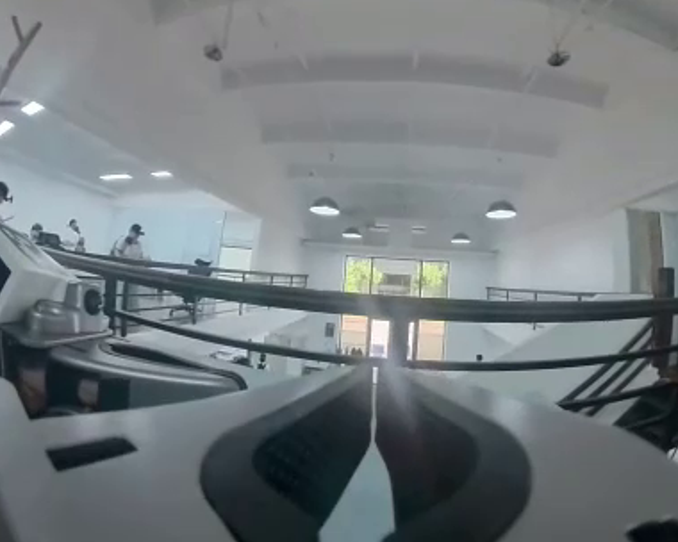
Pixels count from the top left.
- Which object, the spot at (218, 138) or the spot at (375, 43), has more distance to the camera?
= spot at (218, 138)
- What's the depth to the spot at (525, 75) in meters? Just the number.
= 2.44
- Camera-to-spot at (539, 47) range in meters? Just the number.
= 1.91
